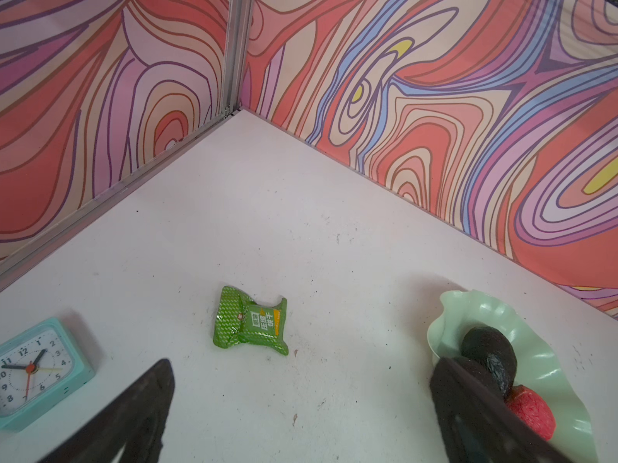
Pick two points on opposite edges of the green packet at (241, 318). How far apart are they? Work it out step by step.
Physical span ≈ 8.2 cm
Edges: (216, 316), (284, 323)
Apparent span = √((284 - 216)² + (323 - 316)²) = 68 px
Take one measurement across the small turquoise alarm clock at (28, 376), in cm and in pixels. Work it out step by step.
Physical span ≈ 6.5 cm
Edges: (8, 341), (48, 409)
Apparent span = √((48 - 8)² + (409 - 341)²) = 79 px
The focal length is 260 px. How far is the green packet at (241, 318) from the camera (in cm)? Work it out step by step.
Depth = focal length × physical span / apparent span = 260 × 8.2 / 68 = 31.4 cm
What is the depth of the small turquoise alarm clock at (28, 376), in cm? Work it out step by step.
Depth = focal length × physical span / apparent span = 260 × 6.5 / 79 = 21.4 cm
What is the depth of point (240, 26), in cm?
51.2
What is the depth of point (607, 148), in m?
0.46
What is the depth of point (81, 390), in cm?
24.0
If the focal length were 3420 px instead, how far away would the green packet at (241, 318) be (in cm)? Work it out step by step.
Depth = focal length × physical span / apparent span = 3420 × 8.2 / 68 = 412.4 cm
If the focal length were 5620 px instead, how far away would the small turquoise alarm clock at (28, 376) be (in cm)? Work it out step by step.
Depth = focal length × physical span / apparent span = 5620 × 6.5 / 79 = 462.4 cm
